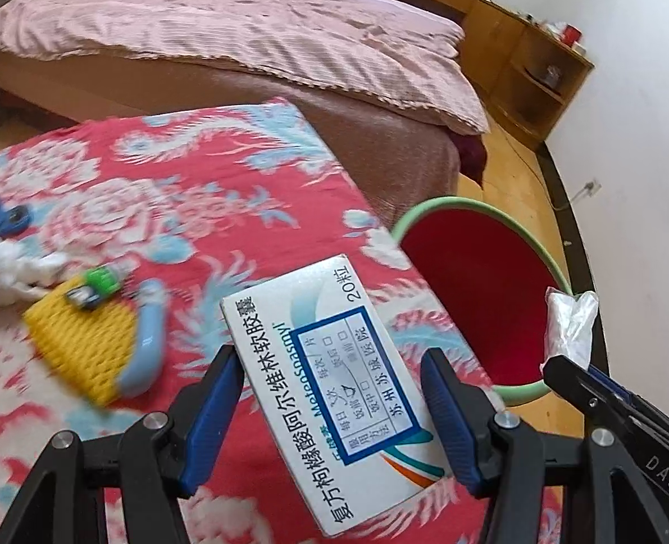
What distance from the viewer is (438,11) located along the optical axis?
2.127 m

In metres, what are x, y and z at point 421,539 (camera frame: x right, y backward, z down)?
(0.052, -0.156, 0.160)

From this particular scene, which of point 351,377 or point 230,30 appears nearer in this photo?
point 351,377

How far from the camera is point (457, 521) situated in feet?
0.543

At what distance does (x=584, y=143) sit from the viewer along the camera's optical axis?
145.9cm

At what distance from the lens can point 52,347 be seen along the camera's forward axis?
0.146m

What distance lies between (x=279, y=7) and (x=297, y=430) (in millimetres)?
1304

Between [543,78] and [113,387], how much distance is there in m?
2.727

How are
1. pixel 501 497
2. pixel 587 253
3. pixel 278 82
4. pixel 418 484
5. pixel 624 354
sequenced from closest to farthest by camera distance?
pixel 501 497 → pixel 418 484 → pixel 278 82 → pixel 624 354 → pixel 587 253

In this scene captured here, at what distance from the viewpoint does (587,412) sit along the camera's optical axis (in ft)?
0.418

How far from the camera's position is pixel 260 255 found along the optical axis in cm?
25.0

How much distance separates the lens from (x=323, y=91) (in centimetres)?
66.0

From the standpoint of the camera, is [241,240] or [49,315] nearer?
[49,315]

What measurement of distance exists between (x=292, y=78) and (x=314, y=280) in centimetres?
68.0

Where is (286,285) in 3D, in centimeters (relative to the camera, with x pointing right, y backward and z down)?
(-1.7, -11.9, 0.5)

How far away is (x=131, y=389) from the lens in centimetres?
15.9

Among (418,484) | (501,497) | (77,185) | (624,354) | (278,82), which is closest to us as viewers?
(501,497)

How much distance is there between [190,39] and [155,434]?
0.908 meters

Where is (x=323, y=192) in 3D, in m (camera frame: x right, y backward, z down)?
(-0.010, -0.309, -0.072)

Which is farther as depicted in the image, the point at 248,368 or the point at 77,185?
the point at 77,185

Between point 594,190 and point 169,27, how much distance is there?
1830mm

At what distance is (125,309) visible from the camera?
18.5cm

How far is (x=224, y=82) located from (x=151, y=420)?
0.772 meters
